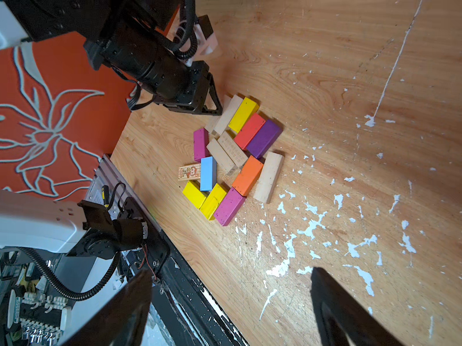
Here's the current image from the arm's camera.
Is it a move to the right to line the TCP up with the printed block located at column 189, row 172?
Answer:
Nope.
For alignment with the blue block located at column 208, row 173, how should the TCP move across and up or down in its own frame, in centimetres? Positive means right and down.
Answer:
(-4.7, 8.4)
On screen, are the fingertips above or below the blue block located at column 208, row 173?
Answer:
Below.
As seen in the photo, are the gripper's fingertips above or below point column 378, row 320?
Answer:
Above.
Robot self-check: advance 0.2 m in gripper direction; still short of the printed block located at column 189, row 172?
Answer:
Yep.
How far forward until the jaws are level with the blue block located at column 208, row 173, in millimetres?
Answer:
262
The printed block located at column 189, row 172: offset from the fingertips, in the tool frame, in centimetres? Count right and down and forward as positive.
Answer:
(-9.0, 9.4, 28.7)
